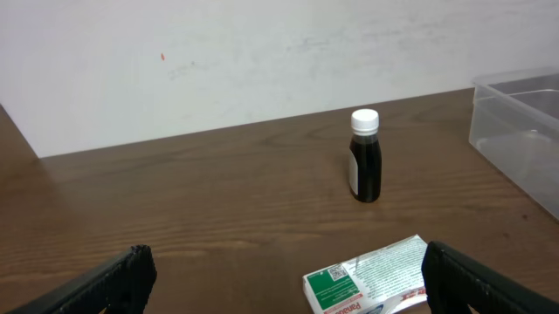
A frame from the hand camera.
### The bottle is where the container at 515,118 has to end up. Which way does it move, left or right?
left

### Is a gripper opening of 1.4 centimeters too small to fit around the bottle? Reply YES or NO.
YES

